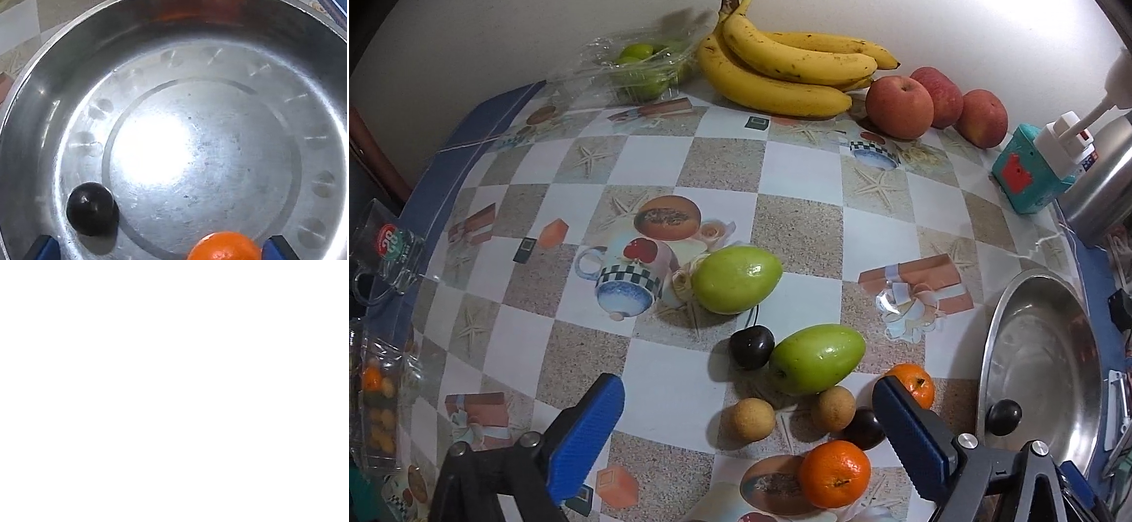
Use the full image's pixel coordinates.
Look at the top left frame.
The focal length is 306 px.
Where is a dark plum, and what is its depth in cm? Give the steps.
Position in the image: (92, 210)
Endpoints: (92, 182), (92, 237)
Apparent size = 237 - 182 = 55 px
Actual size: about 2.8 cm
Depth = focal length * actual size / apparent size = 306 * 2.8 / 55 = 15.6 cm
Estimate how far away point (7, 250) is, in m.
0.14
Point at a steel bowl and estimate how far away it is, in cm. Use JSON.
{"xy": [258, 26], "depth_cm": 18.1}
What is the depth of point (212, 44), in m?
0.19
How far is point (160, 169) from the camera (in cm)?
17.3
